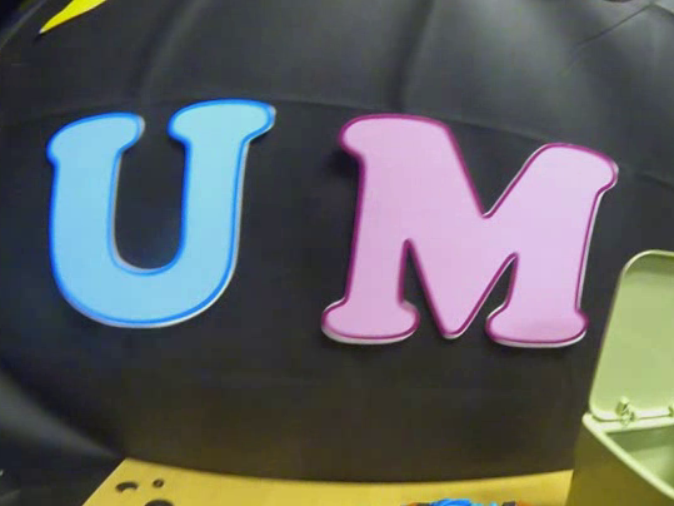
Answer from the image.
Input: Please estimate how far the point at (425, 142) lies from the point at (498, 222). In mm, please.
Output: 142
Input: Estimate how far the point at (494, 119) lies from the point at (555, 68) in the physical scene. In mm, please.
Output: 141
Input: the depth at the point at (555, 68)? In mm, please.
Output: 442
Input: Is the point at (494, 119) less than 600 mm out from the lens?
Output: Yep.
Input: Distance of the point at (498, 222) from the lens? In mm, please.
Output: 460
